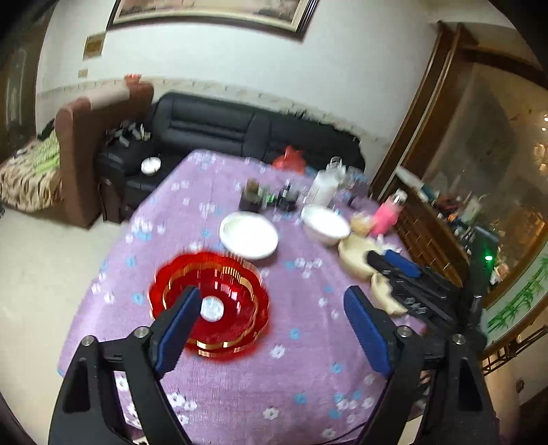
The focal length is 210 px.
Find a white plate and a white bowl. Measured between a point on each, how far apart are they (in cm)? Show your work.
White plate: at (246, 233), depth ≈ 51.2 cm
White bowl: at (151, 166), depth ≈ 113.0 cm
Difference in the image plane ≈ 82.0 cm
Depth difference = 113.0 − 51.2 = 61.8 cm
Distance = √(difference in the image plane² + depth difference²) = √(82.0² + 61.8²) = 102.7 cm
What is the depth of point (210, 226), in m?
0.505
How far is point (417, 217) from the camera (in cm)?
116.6
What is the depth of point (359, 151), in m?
1.663
